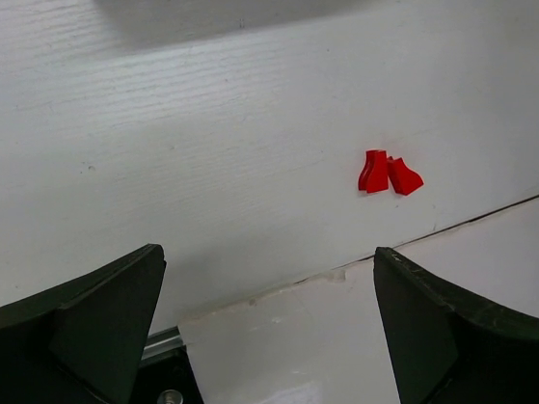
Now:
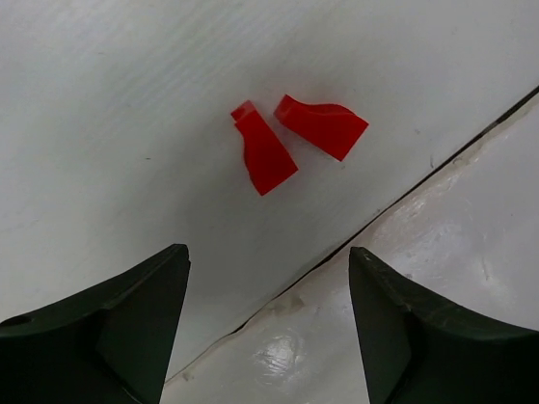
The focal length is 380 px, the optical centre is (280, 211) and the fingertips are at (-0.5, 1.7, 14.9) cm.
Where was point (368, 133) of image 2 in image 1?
[420, 189]
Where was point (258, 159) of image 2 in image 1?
[375, 174]
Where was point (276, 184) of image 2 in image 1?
[375, 191]
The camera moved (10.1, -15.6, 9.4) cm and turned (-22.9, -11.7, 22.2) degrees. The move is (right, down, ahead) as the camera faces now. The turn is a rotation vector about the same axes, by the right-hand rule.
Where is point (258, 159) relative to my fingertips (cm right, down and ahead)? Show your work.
In image 1: (375, 174)
Lens distortion: small
With the camera's turn undone = (375, 174) rotated by (22.9, 11.7, -22.2) degrees = (424, -63)
Disparity in y = -63 - 159 = -222 px
Pixels from centre = -63 - 211 = -274 px
Depth = (focal length * move down - pixels from centre * move ahead) / disparity = (380 * (-15.6) - (-274) * 9.4) / (-222) = (-5928 - (-2575.6)) / (-222) = -3352.4 / (-222) = 15.1 cm
Right of the camera = (x - centre x) * depth / focal length = (258 - 280) * 15.1 / 380 = -0.9 cm
Down from the camera = (y - centre y) * depth / focal length = (159 - 211) * 15.1 / 380 = -2.1 cm
Offset = (right, down, depth) - fingertips = (-0.9, -2.1, 15.1) - (-0.5, 1.7, 14.9) = (-0.4, -3.8, 0.2) cm
Would closing now pinch that exact spot? no
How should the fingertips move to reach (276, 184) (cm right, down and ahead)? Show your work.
In image 1: (375, 191)
Lens distortion: small
With the camera's turn undone = (375, 191) rotated by (22.9, 11.7, -22.2) degrees = (430, -41)
Disparity in y = -41 - 184 = -225 px
Pixels from centre = -41 - 211 = -252 px
Depth = (focal length * move down - pixels from centre * move ahead) / disparity = (380 * (-15.6) - (-252) * 9.4) / (-225) = (-5928 - (-2368.8)) / (-225) = -3559.2 / (-225) = 15.8 cm
Right of the camera = (x - centre x) * depth / focal length = (276 - 280) * 15.8 / 380 = -0.2 cm
Down from the camera = (y - centre y) * depth / focal length = (184 - 211) * 15.8 / 380 = -1.1 cm
Offset = (right, down, depth) - fingertips = (-0.2, -1.1, 15.8) - (-0.5, 1.7, 14.9) = (0.3, -2.8, 0.9) cm
Would closing now pinch that exact spot? no
